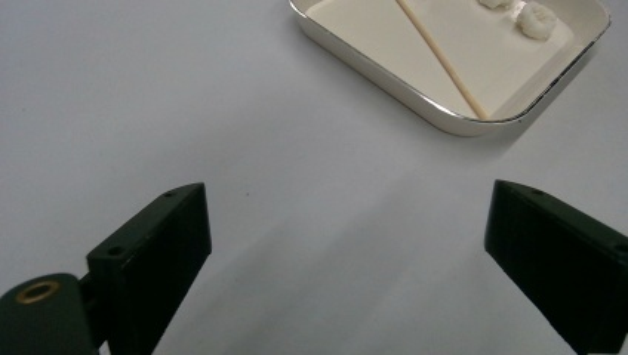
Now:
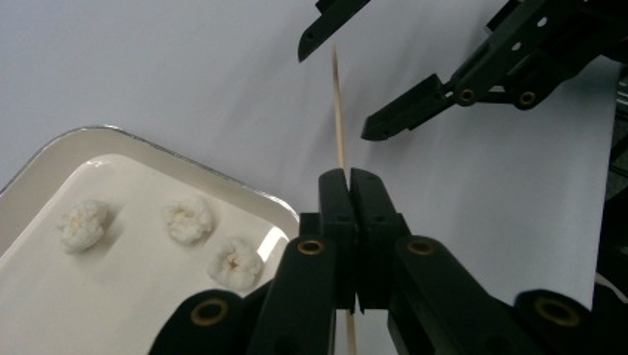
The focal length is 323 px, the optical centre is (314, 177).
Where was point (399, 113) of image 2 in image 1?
moved
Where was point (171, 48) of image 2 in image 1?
out of view
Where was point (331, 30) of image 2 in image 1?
moved
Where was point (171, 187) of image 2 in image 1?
out of view
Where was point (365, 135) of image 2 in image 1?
moved
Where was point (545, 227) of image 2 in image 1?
out of view
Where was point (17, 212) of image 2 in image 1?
out of view
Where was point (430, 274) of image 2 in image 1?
on the gripper
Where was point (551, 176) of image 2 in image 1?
out of view
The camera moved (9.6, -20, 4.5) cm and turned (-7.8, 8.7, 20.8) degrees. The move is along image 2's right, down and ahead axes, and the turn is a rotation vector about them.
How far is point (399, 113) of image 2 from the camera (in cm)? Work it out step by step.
In image 1: it moved, so can't triangulate
Depth by eye ≈ 14.2 cm
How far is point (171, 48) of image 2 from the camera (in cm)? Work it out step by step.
In image 1: out of view, so can't triangulate
Depth by eye ≈ 21.5 cm
